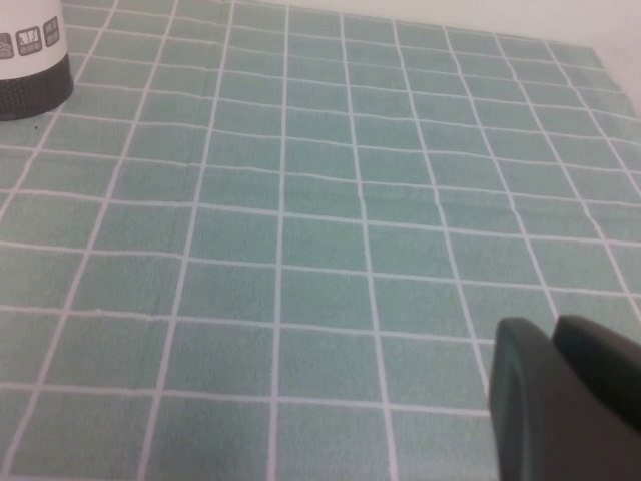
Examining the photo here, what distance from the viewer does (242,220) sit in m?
0.370

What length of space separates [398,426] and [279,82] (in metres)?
0.328

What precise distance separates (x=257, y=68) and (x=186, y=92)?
79mm

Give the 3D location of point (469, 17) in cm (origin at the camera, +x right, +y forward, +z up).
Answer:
(16.5, 63.9, 24.2)

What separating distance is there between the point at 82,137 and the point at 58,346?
0.577 ft

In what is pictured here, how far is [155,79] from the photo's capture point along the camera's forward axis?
48.4cm

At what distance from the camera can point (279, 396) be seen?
28.1cm

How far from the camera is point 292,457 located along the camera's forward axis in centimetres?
25.9

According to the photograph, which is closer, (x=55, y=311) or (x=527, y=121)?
(x=55, y=311)

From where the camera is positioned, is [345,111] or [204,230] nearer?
[204,230]

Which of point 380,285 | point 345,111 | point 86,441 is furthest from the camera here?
point 345,111

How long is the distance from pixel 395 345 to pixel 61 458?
0.165 meters

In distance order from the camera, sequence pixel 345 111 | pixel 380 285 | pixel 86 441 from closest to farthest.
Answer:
pixel 86 441, pixel 380 285, pixel 345 111

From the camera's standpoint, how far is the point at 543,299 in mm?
360

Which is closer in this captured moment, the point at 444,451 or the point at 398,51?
the point at 444,451

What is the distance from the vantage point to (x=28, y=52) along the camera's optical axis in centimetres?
38.9

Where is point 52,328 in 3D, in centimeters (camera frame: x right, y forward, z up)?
(-12.2, 28.6, -3.8)

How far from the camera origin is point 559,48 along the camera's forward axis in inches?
26.17

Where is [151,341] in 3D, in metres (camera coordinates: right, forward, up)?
(-0.077, 0.292, -0.045)

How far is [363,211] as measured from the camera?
398 millimetres

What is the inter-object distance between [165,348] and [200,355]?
17 millimetres

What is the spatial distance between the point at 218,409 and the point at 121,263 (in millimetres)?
104

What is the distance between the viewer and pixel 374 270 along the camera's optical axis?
1.171ft
